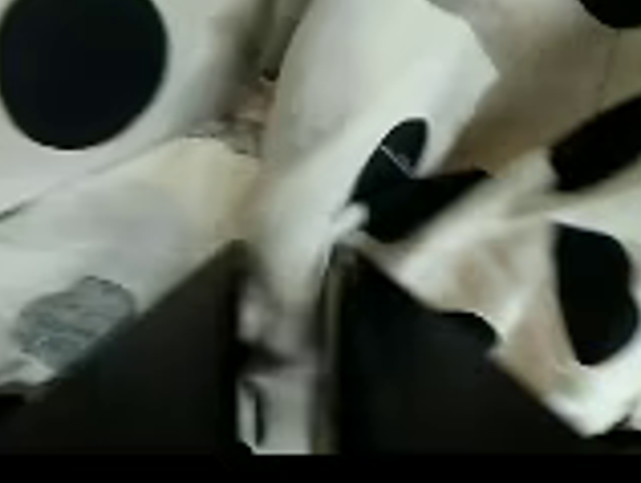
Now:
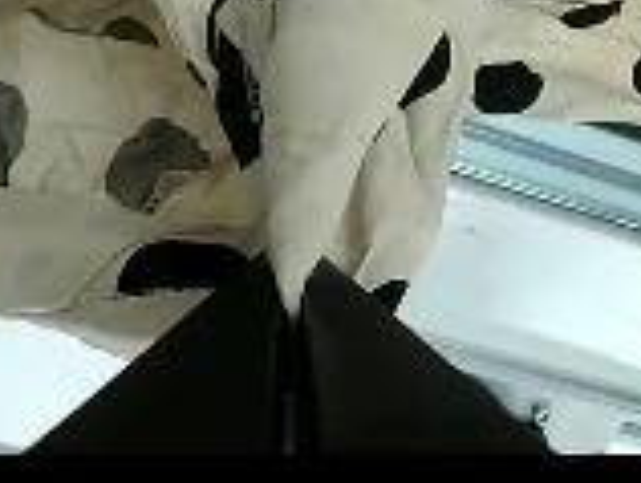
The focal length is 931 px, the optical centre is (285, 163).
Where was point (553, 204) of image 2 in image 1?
out of view
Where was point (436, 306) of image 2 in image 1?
out of view
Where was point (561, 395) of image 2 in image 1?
out of view
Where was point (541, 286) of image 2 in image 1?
out of view
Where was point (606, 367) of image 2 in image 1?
out of view
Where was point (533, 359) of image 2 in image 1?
out of view
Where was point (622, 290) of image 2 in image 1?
out of view
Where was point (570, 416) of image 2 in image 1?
out of view
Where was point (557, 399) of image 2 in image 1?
out of view
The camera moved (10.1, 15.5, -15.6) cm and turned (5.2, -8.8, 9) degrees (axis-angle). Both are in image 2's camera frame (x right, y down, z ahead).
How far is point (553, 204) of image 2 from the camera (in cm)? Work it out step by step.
Match in image 1: out of view, so can't triangulate
Depth by eye ≈ 46.8 cm
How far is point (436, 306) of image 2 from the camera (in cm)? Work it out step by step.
Match in image 1: out of view, so can't triangulate
Depth by eye ≈ 48.6 cm
